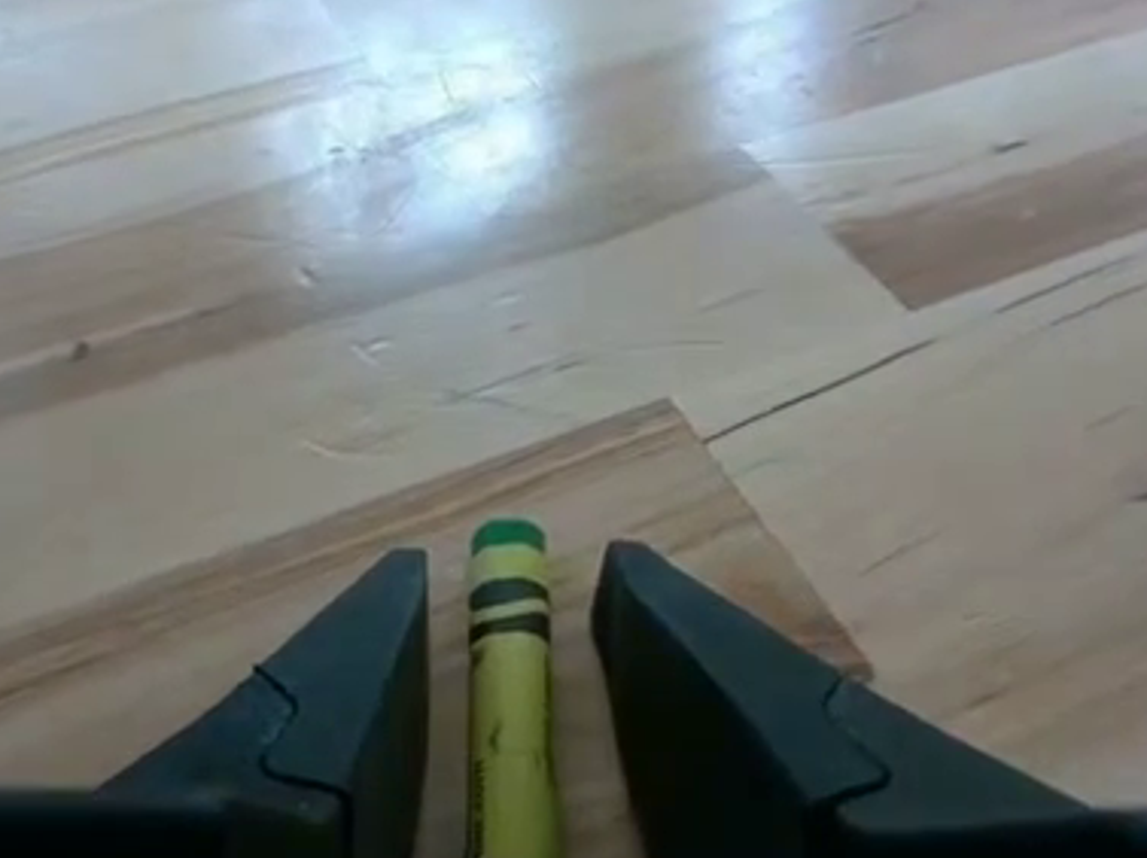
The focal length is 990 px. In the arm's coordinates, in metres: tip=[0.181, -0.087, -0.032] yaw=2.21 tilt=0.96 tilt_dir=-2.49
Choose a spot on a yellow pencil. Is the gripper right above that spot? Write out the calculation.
Yellow pencil: at (509, 762)
Going straight down, the gripper lands at: (531, 603)
Error right in the image ~ -0.003 m
Error up in the image ~ -0.023 m
Image right, in the arm's axes = (cos(yaw), sin(yaw)) = (cos(2.21), sin(2.21)) = (-0.597, 0.803)
Image up, in the arm's axes = (-sin(yaw), cos(yaw)) = (-0.803, -0.597)
Move = error right * image right + error up * image up = -0.003 * (-0.597, 0.803) + (-0.023) * (-0.803, -0.597) = (0.020, 0.011) m
Goal = tip + move = (0.181, -0.087) + (0.020, 0.011) = (0.201, -0.076) m
Length of the move = sqrt(0.020**2 + 0.011**2) = 0.023 m
Lined up (within 0.02 m)? 0.023 >= 0.02, so no
